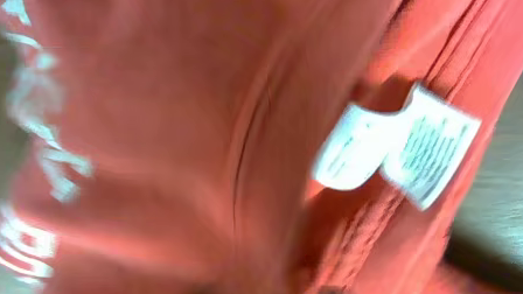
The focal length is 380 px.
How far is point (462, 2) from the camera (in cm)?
10.7
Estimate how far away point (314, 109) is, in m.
0.123
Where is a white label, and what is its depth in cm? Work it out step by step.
Position in the image: (413, 141)
Edge pixels: (342, 117), (449, 181)
Apparent size = sqrt((449 - 342)^2 + (181 - 117)^2) = 125 px
Real size: about 3.9 cm
Distance from the camera = focal length * real size / apparent size = 380 * 3.9 / 125 = 11.9 cm
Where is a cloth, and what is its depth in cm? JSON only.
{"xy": [201, 58], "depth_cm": 15.9}
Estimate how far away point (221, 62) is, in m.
0.155
